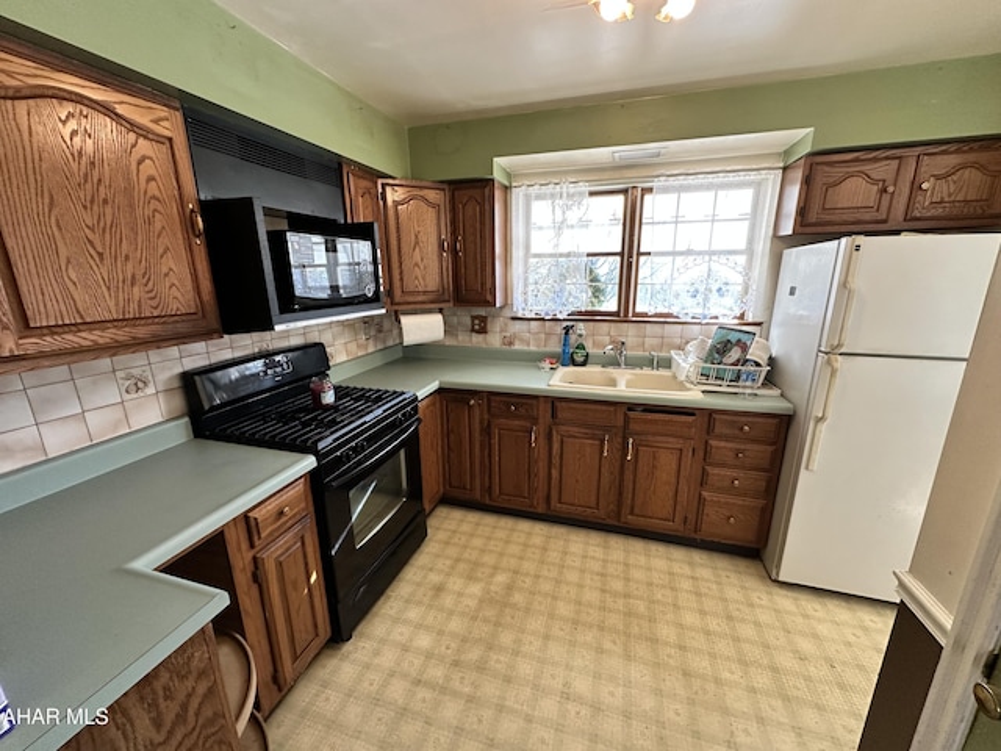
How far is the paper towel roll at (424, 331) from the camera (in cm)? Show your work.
Edges: (400, 329), (444, 329)
Physical span ≈ 29.7 cm
Span in pixels = 444 - 400 = 44 px
Focal length ≈ 400 px
Depth = focal length * physical span / span in pixels = 400 * 29.7 / 44 = 270.0 cm
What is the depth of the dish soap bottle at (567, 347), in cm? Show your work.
Edges: (568, 323), (564, 366)
Physical span ≈ 28.9 cm
Span in pixels = sqrt((568 - 564)^2 + (366 - 323)^2) = 43 px
Depth = focal length * physical span / span in pixels = 400 * 28.9 / 43 = 268.8 cm
